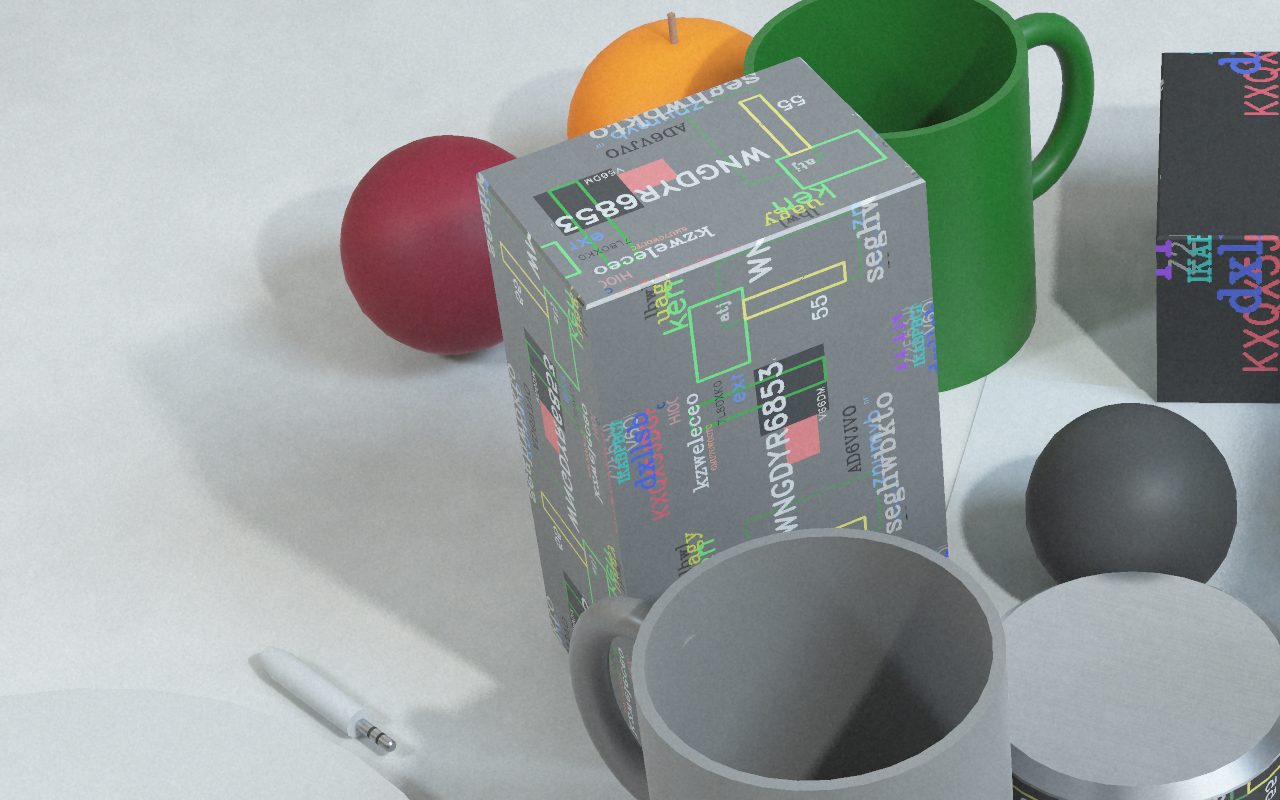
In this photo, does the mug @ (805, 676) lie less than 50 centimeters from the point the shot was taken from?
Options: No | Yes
No
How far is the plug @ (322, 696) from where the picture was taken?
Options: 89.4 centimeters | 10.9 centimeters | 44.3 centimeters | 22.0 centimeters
89.4 centimeters
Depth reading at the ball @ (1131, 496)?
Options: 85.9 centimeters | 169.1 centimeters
85.9 centimeters
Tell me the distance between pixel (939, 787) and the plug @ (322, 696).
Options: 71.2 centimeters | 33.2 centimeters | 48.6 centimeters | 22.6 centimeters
22.6 centimeters
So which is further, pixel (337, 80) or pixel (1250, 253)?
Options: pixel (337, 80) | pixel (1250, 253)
pixel (337, 80)
